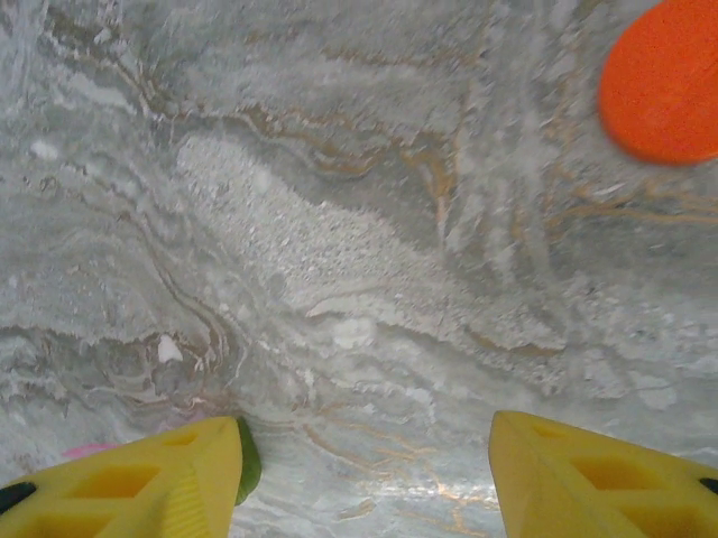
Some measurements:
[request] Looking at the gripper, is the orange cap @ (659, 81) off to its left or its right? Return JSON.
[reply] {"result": "right"}
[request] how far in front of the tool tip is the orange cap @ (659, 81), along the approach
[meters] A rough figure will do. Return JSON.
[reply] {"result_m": 0.08}
